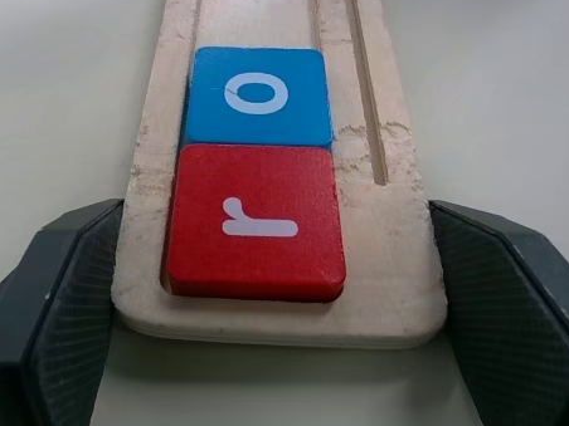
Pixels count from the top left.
| depth at the point at [287, 361] | 9.6 cm |
| the point at [97, 171] camera range | 11.7 cm |
| measured depth of the point at [131, 190] | 9.9 cm |
